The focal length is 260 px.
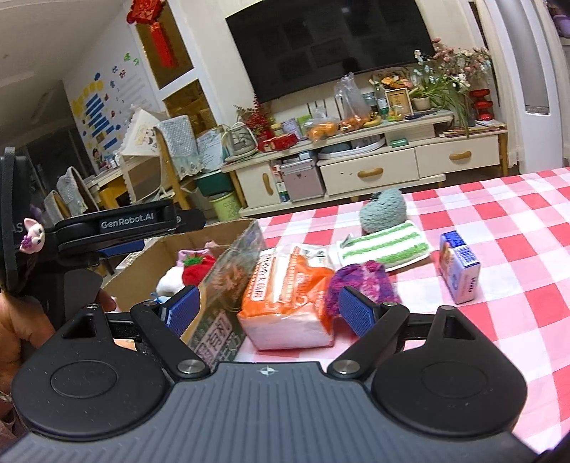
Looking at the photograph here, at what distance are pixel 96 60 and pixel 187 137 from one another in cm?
159.5

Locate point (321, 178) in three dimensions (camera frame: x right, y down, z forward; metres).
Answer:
(0.271, -0.252, 1.401)

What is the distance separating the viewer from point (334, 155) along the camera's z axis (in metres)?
1.303

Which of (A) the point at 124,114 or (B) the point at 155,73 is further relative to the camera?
(A) the point at 124,114

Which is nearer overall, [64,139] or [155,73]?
[155,73]

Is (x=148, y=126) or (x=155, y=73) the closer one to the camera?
(x=148, y=126)

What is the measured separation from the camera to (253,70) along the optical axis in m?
1.427

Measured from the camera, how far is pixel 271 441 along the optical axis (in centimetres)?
3.7

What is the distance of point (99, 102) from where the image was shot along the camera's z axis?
2.091 metres

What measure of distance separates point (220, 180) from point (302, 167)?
1.935 feet

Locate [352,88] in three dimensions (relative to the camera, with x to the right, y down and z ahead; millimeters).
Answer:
(403, -679, 1151)

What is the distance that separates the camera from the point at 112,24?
156.5 cm

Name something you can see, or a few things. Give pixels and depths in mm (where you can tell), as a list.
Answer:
- white soft toy [169, 281]
- green striped cloth [384, 246]: 306 mm
- teal knitted ball [383, 216]: 352 mm
- purple knitted ball [359, 281]
- cardboard box [228, 274]
- orange tissue pack [288, 296]

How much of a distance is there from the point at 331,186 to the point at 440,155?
592 mm

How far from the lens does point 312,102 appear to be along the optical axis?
4.732 feet

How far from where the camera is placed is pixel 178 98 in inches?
70.22

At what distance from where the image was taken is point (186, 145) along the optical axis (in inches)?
64.86

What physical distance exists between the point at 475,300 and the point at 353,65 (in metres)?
1.406
